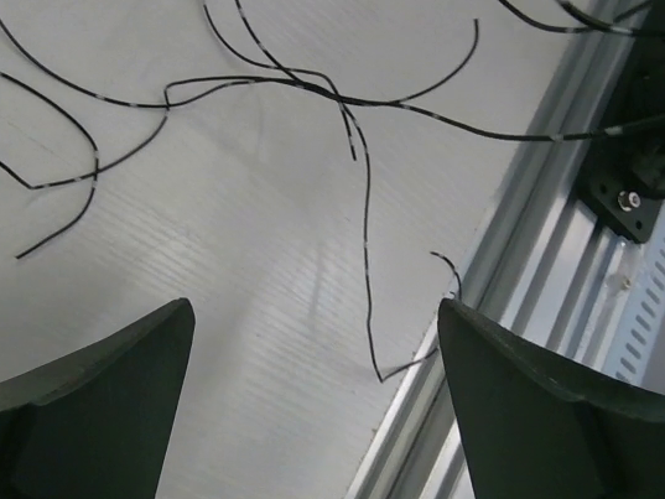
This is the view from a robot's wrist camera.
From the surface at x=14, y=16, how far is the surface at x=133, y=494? Approximately 193 millimeters.
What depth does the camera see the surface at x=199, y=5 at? Approximately 225 millimeters.
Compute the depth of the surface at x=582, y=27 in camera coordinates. Approximately 344 millimeters.
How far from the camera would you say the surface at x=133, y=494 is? Approximately 102 millimeters.
